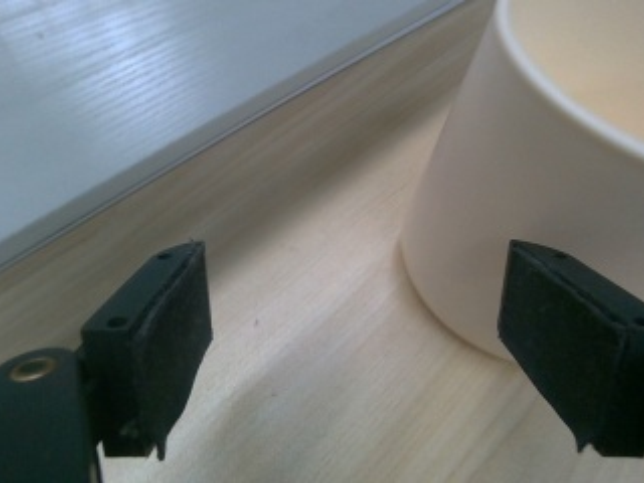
By my estimate, point (111, 337) is 6.3 centimetres from the camera.
In camera coordinates, point (41, 125) has a depth of 16.7 centimetres.
The distance of the mug located at (590, 172) from point (349, 119) is about 13.7 centimetres.
